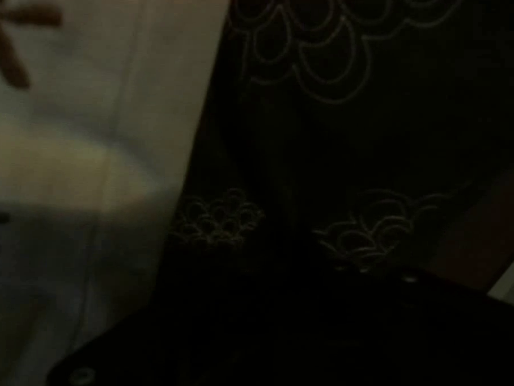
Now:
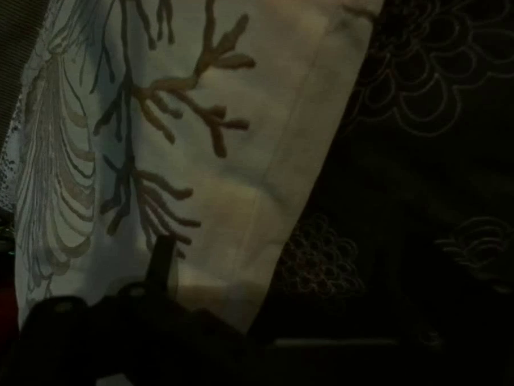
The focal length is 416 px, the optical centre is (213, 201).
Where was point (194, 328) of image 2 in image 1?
on the gripper
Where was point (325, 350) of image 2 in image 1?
on the gripper
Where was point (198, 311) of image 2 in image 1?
on the gripper
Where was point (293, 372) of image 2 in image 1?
on the gripper
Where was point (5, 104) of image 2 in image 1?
out of view
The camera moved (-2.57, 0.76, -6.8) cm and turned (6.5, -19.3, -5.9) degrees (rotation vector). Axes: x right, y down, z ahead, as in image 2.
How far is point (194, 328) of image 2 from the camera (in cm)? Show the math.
Same point in image 1: it moves with the camera, so can't triangulate
Estimated depth ≈ 9.2 cm
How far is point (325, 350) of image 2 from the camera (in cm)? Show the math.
Same point in image 1: it moves with the camera, so can't triangulate
Estimated depth ≈ 9.4 cm
